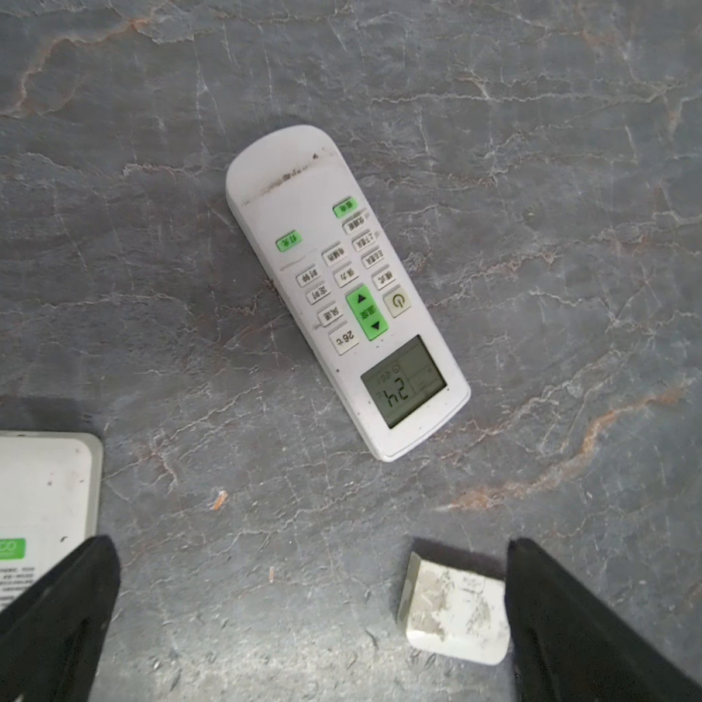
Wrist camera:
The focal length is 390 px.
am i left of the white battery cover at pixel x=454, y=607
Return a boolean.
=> True
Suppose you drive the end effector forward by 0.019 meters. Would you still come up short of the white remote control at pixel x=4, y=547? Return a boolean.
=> True
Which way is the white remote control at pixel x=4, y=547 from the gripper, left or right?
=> Left.
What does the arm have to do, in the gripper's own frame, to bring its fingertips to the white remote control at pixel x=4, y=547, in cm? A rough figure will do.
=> Left by 11 centimeters, then down by 4 centimeters, then forward by 4 centimeters.
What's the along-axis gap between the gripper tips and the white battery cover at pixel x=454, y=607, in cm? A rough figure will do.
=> 5 centimeters.
